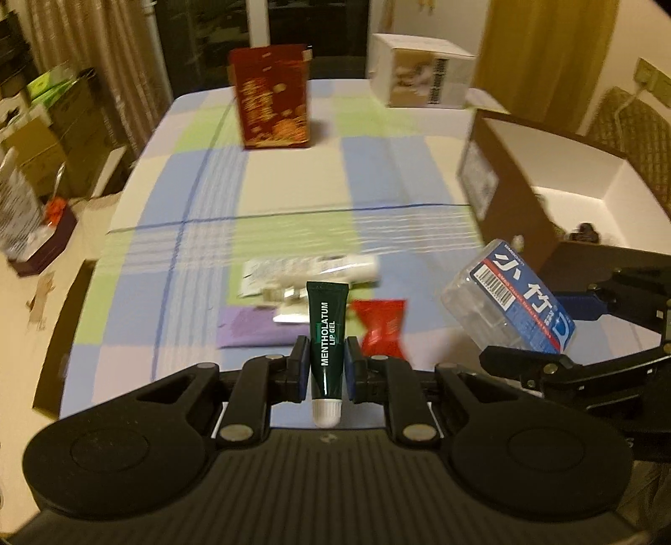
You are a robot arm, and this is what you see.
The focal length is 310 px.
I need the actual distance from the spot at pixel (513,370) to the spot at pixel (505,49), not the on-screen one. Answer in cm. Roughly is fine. 88 cm
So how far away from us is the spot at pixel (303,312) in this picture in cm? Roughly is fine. 27 cm
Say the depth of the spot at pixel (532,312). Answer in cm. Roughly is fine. 15 cm
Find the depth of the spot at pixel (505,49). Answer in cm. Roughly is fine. 59 cm
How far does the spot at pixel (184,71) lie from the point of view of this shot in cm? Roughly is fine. 156 cm
